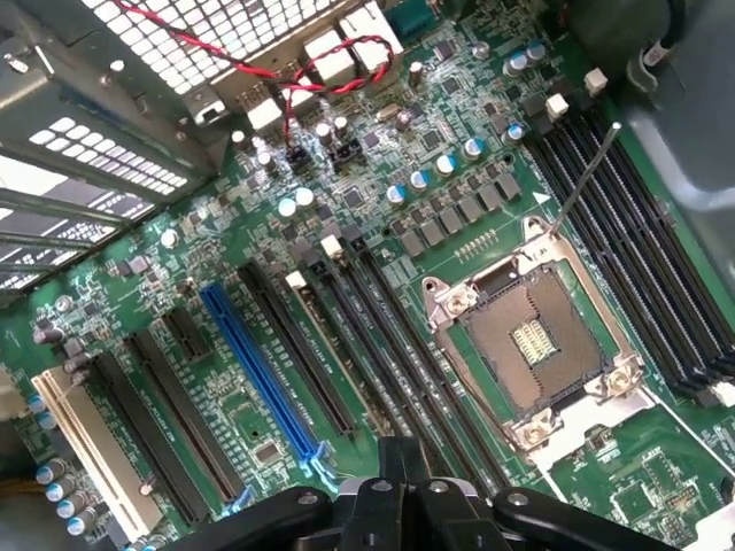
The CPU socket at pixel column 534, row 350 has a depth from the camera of 21 centimetres.
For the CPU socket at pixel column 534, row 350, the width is 8 centimetres.
